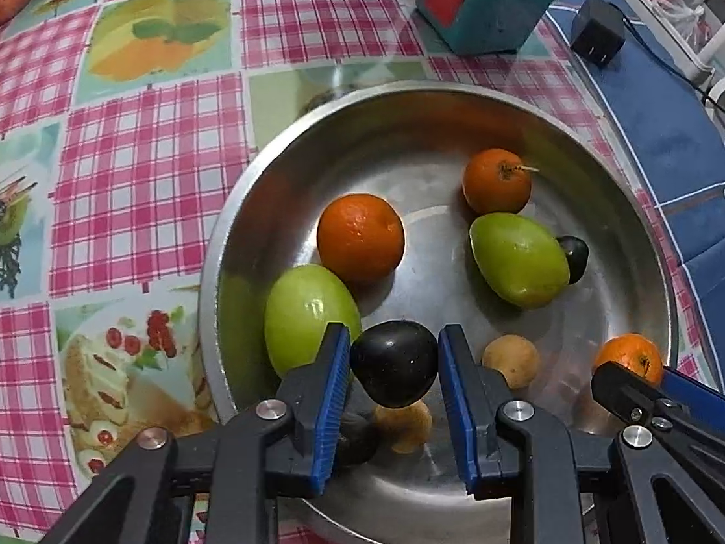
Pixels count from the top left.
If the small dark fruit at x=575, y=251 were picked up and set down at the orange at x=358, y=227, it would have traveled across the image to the left.
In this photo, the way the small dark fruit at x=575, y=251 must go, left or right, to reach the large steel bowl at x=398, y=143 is left.
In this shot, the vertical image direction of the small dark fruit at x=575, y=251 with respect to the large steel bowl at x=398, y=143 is down.
